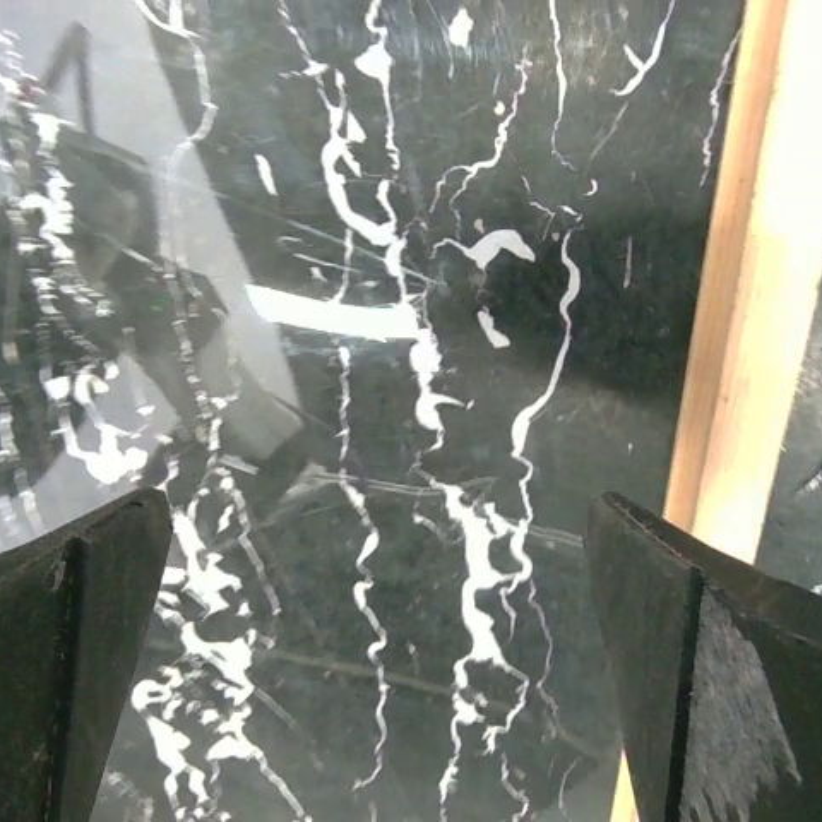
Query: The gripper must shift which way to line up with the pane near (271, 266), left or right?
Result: left
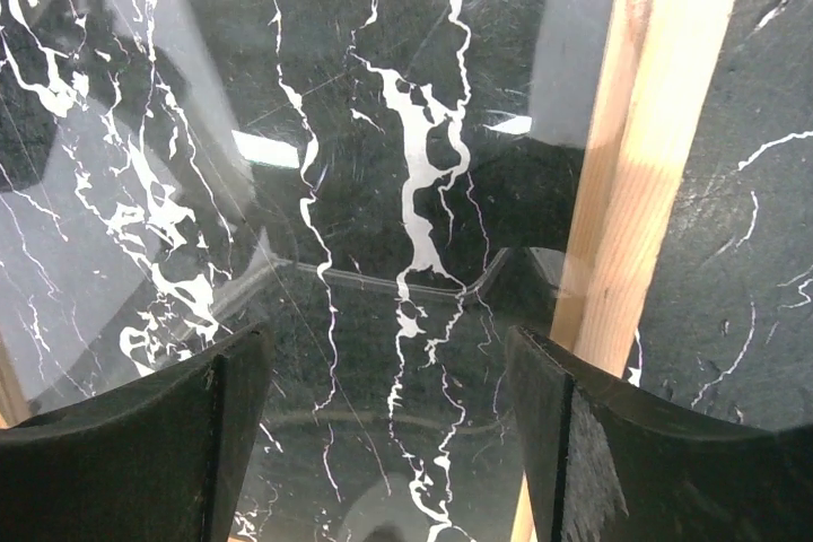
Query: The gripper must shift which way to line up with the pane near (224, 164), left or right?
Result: left
